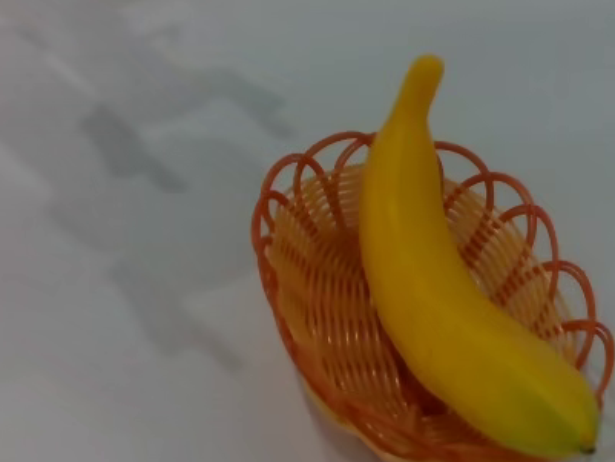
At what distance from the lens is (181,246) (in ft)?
1.380

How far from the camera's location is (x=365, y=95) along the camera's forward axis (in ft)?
1.727

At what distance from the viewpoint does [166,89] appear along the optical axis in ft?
1.701

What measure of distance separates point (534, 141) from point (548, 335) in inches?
6.82

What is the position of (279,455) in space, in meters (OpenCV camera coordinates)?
(-0.010, 0.081, 0.338)

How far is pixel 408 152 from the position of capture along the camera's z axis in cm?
38.3

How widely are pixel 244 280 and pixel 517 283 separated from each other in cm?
11.7

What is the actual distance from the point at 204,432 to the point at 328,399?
6.1cm

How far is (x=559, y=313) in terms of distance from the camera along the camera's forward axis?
0.362m

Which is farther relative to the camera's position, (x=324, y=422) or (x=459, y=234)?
(x=459, y=234)

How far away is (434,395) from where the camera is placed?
12.93 inches

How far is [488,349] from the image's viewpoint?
1.017 ft

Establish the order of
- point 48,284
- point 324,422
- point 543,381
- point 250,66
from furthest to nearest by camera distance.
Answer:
point 250,66, point 48,284, point 324,422, point 543,381

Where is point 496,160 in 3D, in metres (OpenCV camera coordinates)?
(0.099, -0.037, 0.486)

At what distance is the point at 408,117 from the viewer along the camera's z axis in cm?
39.5

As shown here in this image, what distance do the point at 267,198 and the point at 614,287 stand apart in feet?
0.534

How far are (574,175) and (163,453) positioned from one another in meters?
0.262

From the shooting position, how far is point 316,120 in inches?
19.86

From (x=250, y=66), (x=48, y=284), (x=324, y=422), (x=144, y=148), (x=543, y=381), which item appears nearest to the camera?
(x=543, y=381)

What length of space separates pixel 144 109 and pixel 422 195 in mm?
195

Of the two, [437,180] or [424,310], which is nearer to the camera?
[424,310]

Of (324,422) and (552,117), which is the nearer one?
(324,422)

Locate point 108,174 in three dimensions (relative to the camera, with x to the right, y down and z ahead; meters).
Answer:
(-0.098, -0.028, 0.458)
